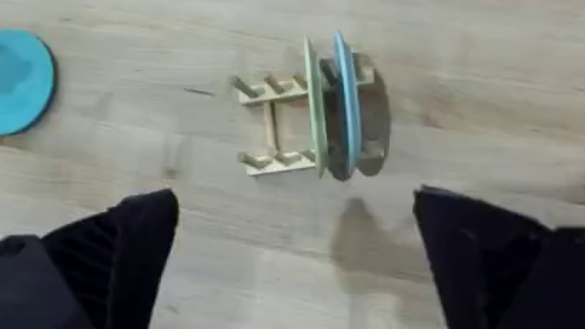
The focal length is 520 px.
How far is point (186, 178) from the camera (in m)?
0.508
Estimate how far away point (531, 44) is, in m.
0.453
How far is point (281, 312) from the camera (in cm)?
47.4
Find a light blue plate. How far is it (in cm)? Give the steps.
Position in the image: (9, 70)
Edges: (7, 30), (7, 134)
Size in the image = 134 - 30 = 104 px
Real size ≈ 11.5 cm
Depth = focal length * real size / size in the image = 520 * 11.5 / 104 = 57.5 cm
